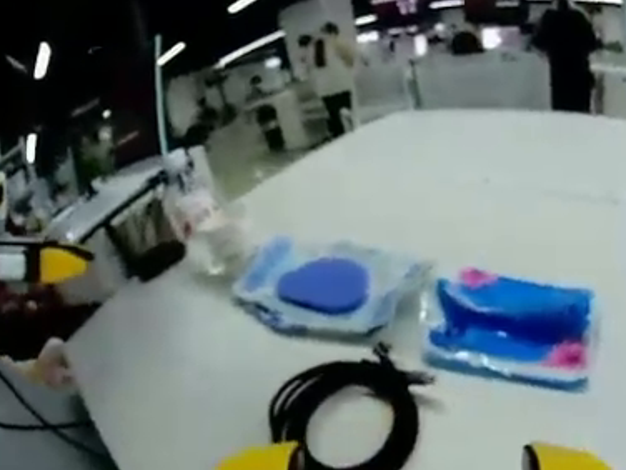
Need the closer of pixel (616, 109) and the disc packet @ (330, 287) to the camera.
the disc packet @ (330, 287)
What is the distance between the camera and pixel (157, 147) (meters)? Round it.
~0.60 meters
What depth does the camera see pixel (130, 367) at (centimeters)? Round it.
~37 centimeters
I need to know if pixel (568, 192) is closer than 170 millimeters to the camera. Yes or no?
no
